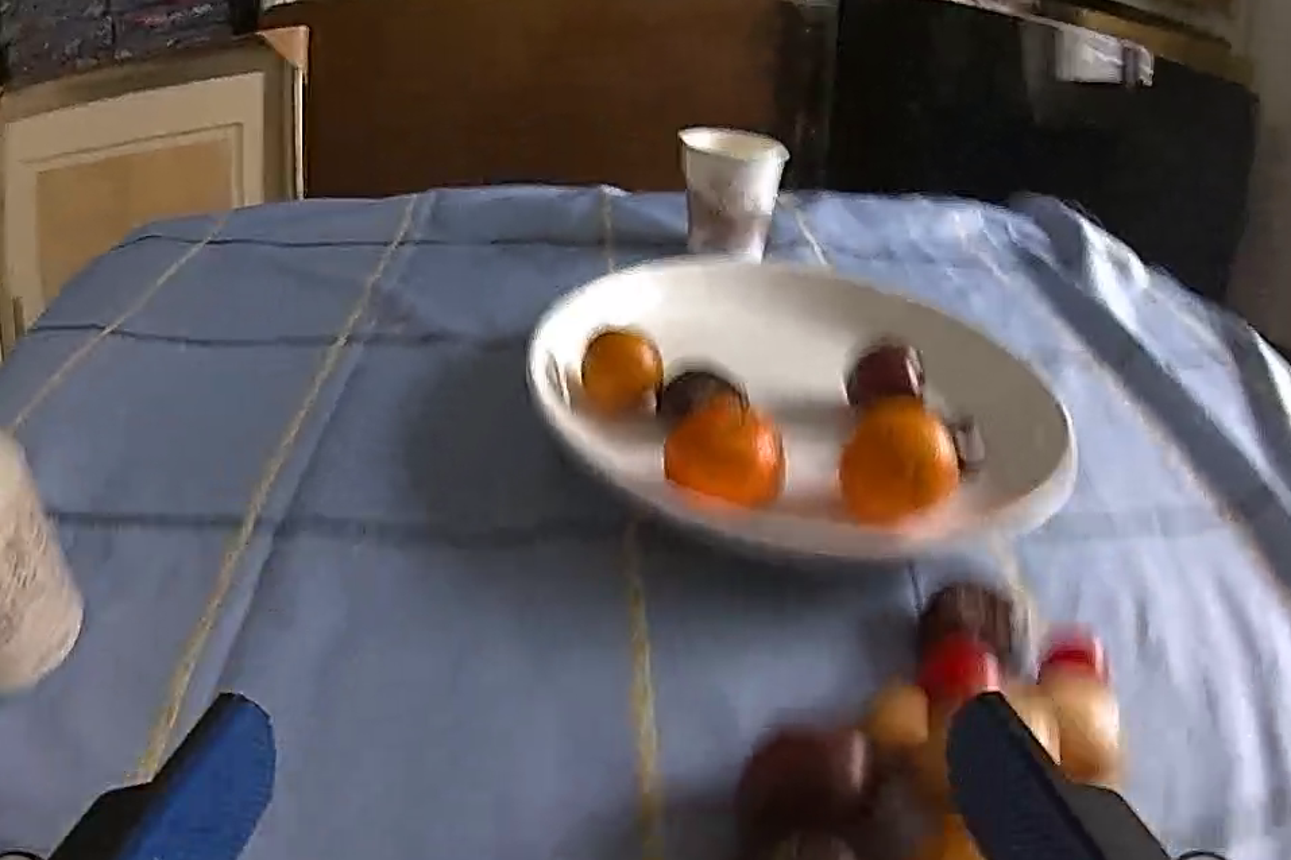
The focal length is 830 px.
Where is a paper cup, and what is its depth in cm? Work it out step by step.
Pixel: (729, 171)
Edge pixels: (686, 188), (776, 198)
Size in pixels = sqrt((776 - 686)**2 + (198 - 188)**2) = 91 px
True size ~ 6.2 cm
Depth = focal length * true size / size in pixels = 830 * 6.2 / 91 = 56.5 cm
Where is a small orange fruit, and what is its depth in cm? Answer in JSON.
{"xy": [901, 457], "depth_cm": 29.8}
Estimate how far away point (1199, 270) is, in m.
1.350
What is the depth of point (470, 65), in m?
1.223
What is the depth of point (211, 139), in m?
1.166
